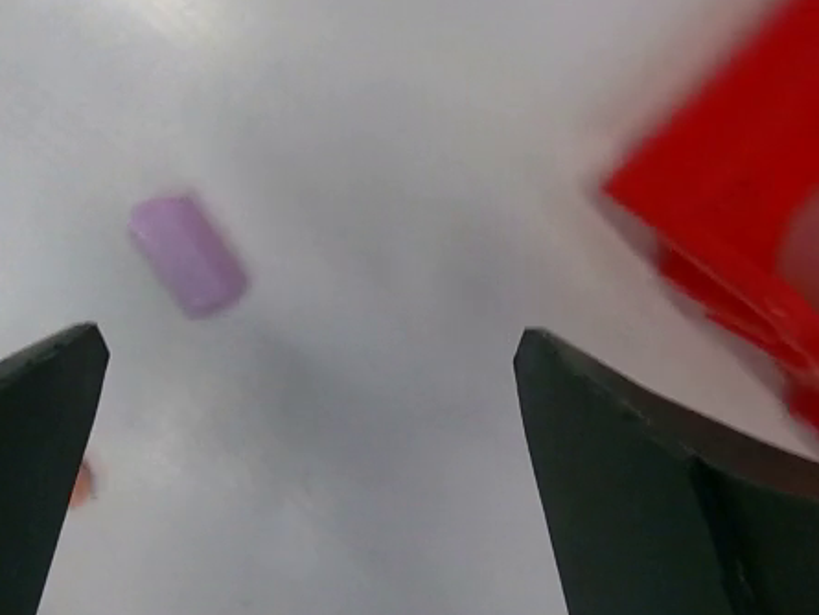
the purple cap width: 0.026 m
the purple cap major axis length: 0.046 m
